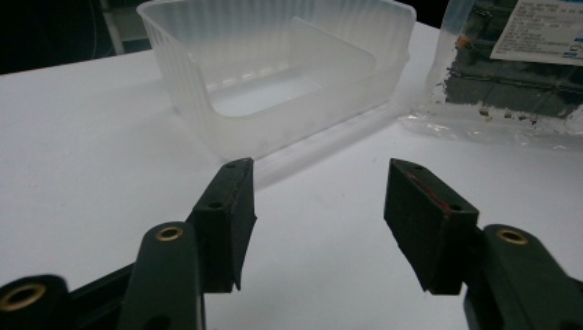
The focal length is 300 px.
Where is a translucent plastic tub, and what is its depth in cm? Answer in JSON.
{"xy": [278, 66], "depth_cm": 36.8}
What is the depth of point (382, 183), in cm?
24.3
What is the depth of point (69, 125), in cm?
27.3
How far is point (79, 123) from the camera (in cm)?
27.6
